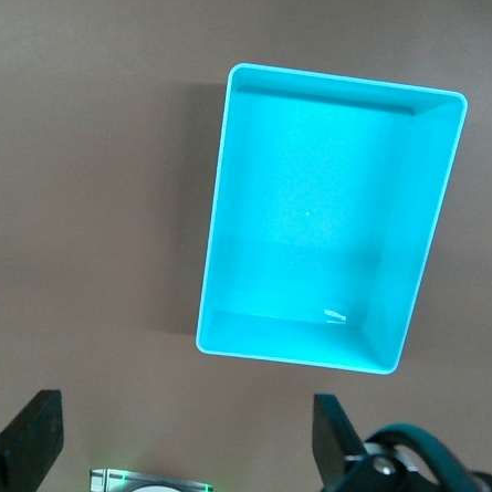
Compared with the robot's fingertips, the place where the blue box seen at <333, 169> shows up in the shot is higher.
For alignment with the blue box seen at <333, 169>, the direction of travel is right.
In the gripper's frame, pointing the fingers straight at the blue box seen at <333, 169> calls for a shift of 15.9 centimetres to the right and 11.2 centimetres up.
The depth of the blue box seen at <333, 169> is 54.4 centimetres.
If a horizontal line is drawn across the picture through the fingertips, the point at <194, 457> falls below it.
